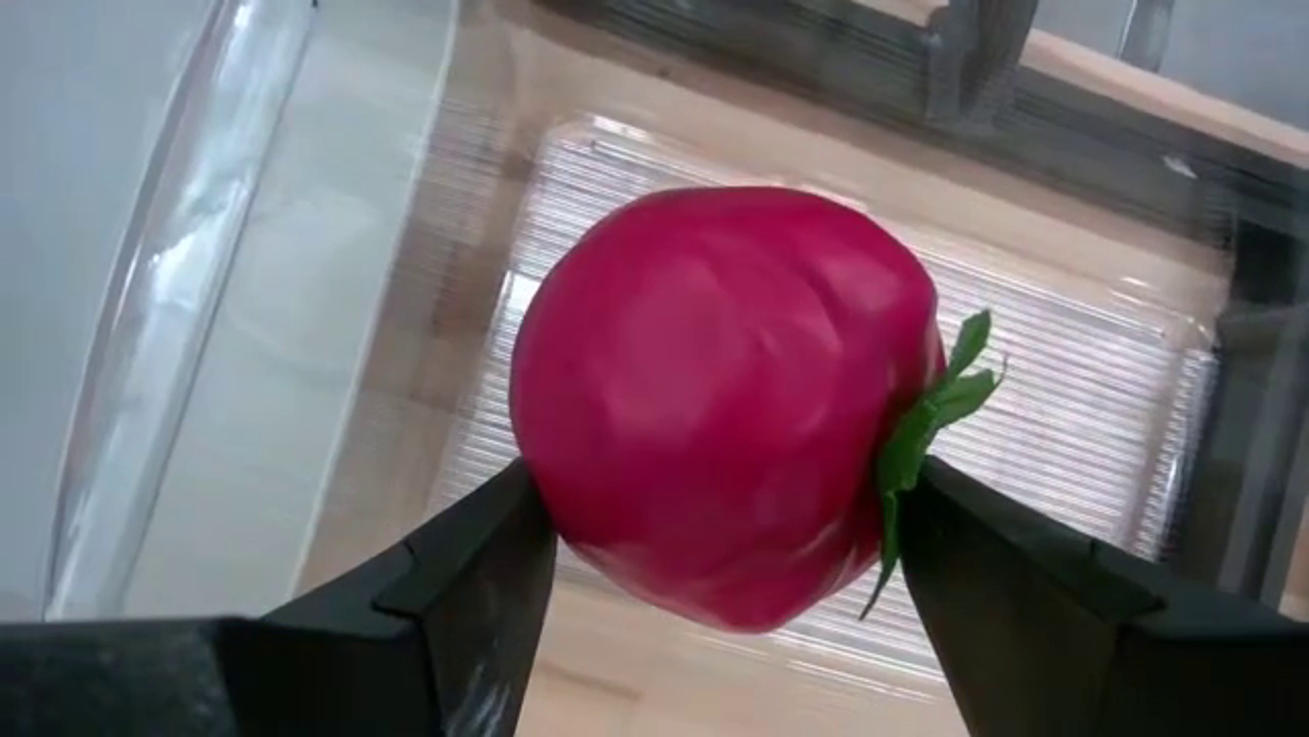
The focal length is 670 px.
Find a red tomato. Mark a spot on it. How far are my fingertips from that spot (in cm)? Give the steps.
Where the fingertips would meet: at (727, 485), depth ≈ 10.9 cm
Red tomato: at (720, 400), depth ≈ 7.7 cm
Forward = object depth - fingertip depth = 7.7 - 10.9 = -3.2 cm
Right of the fingertips ≈ -0.4 cm
Down from the fingertips ≈ -1.5 cm
Total distance = √(forward² + right² + down²) = √((-3.2)² + (-0.4)² + (-1.5)²) = 3.6 cm
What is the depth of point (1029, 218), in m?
0.193
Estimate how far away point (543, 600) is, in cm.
9.6
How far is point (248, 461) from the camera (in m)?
0.170
